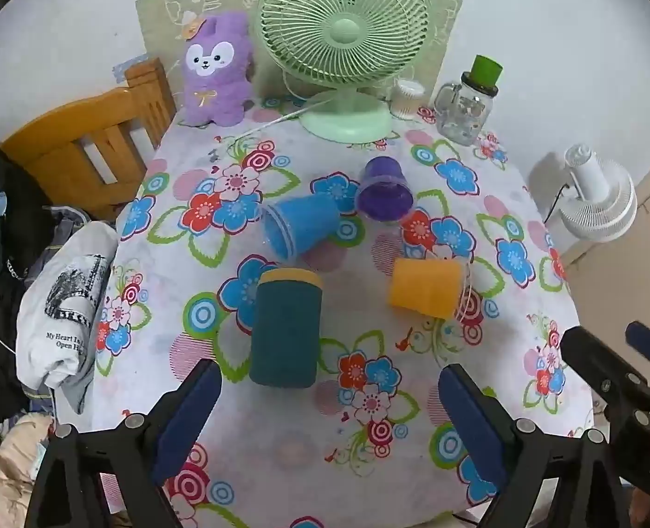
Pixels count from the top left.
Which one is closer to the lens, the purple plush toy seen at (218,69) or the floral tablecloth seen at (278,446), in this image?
floral tablecloth

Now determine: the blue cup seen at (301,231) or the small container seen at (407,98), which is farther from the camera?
small container

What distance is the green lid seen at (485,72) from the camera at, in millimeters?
356

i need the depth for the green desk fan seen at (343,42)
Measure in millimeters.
268

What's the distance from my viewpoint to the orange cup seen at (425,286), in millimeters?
280

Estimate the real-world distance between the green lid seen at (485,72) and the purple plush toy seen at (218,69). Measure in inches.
18.1

